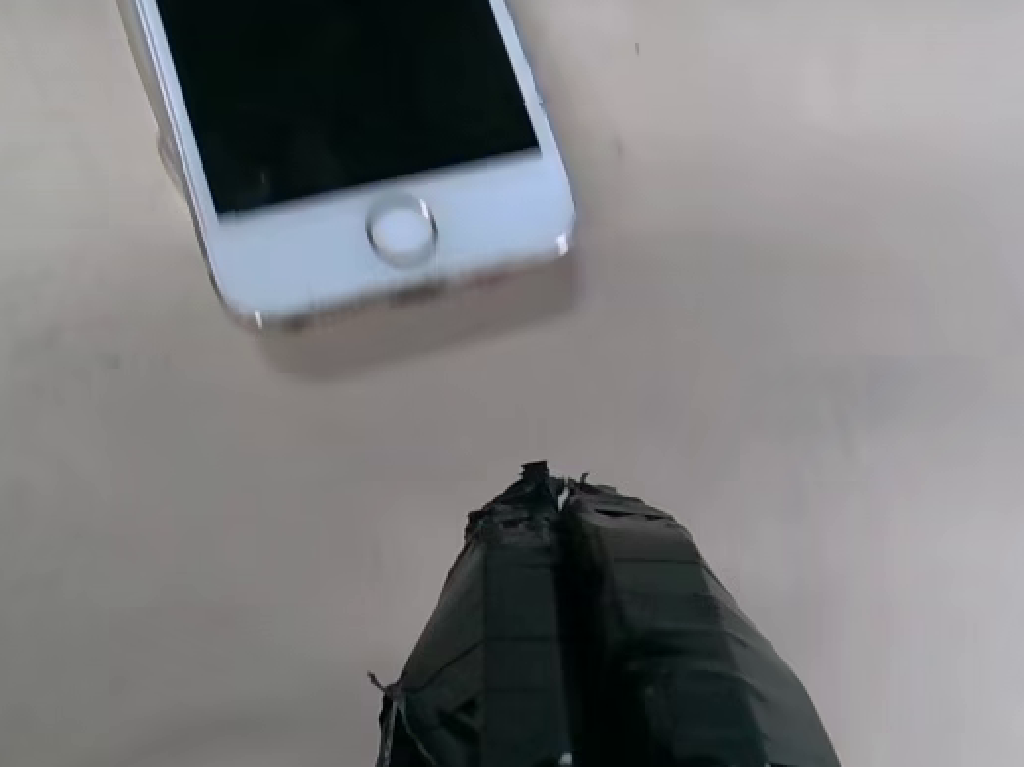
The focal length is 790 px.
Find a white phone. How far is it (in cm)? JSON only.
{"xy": [354, 123], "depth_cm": 12.3}
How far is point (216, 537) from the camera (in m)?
0.12
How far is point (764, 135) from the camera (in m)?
0.14
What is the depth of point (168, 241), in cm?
11.9
